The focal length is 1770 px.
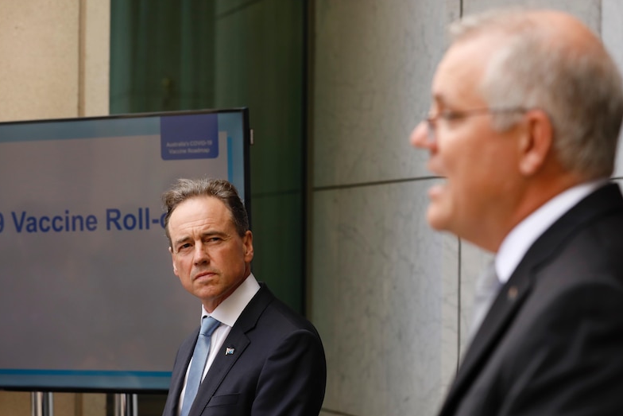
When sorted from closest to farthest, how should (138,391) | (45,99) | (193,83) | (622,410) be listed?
(622,410), (138,391), (45,99), (193,83)

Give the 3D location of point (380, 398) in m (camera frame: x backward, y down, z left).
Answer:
(-11.56, 1.24, -0.45)

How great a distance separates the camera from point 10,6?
10.9 m

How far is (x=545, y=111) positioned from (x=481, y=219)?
22cm

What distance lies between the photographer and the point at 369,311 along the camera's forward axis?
11.9 meters

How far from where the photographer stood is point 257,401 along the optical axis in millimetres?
5247

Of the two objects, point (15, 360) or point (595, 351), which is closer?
point (595, 351)

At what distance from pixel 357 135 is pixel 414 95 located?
1.53 metres

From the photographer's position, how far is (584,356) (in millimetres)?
2114

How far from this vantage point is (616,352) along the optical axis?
2104 millimetres

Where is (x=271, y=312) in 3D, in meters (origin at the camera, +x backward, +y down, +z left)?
(-5.63, 0.33, 0.13)

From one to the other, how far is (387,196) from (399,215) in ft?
0.94

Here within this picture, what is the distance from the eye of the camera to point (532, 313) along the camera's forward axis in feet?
7.41

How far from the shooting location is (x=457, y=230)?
2.61 metres

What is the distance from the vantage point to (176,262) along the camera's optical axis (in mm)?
6039

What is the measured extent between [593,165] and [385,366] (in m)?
9.08

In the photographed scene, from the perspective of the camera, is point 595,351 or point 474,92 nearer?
point 595,351

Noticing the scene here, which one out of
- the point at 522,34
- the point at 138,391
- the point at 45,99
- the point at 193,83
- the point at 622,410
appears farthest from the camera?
the point at 193,83

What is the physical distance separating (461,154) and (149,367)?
633 cm

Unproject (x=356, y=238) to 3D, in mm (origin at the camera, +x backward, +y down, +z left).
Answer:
(-12227, 209, -310)

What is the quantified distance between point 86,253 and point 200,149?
97 centimetres

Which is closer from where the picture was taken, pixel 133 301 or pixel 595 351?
pixel 595 351

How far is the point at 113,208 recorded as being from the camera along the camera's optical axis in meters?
8.87
